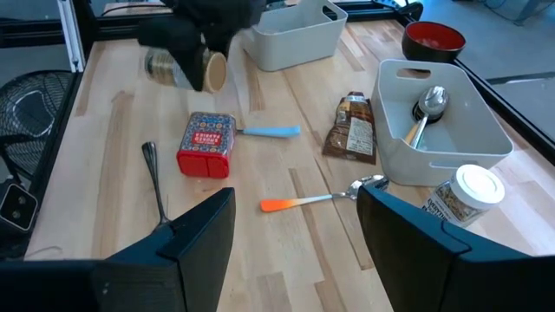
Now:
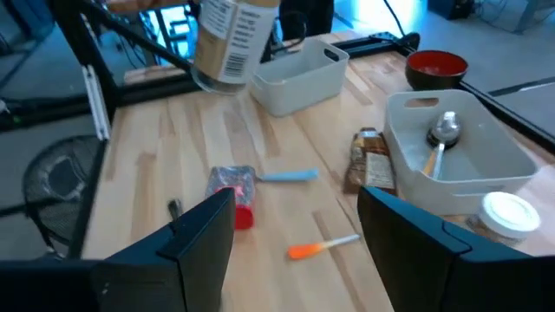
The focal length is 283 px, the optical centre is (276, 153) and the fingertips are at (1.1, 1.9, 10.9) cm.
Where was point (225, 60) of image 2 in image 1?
out of view
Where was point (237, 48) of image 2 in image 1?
out of view
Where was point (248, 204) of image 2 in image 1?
[225, 153]
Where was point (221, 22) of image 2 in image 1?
out of view
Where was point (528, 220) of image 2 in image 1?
[493, 193]
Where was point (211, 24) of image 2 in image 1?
out of view
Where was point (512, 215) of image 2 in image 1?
[480, 187]
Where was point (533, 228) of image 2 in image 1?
[497, 201]
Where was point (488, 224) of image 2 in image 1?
[457, 195]
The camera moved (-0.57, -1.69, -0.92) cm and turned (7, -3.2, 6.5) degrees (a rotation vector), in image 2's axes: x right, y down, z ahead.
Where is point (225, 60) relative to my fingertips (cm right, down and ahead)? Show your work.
Same point in image 1: out of view, so can't triangulate
Depth ≈ 23.6 cm
Right of the camera = (x - centre x) · depth / focal length = (225 - 276) · 23.6 / 283 = -4.3 cm
Down from the camera = (y - centre y) · depth / focal length = (60 - 153) · 23.6 / 283 = -7.8 cm
From the fingertips = (right, down, depth) - fingertips = (-4.3, -7.8, 23.6) - (1.1, 1.9, 10.9) = (-5.4, -9.7, 12.7) cm
If I closed now, would that point be between the fingertips? no
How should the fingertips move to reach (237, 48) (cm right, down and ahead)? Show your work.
Same point in image 1: out of view, so can't triangulate
Depth ≈ 23.0 cm
Right of the camera = (x - centre x) · depth / focal length = (237 - 276) · 23.0 / 283 = -3.2 cm
Down from the camera = (y - centre y) · depth / focal length = (48 - 153) · 23.0 / 283 = -8.5 cm
From the fingertips = (right, down, depth) - fingertips = (-3.2, -8.5, 23.0) - (1.1, 1.9, 10.9) = (-4.3, -10.4, 12.1) cm
If I closed now, would that point be between the fingertips? no
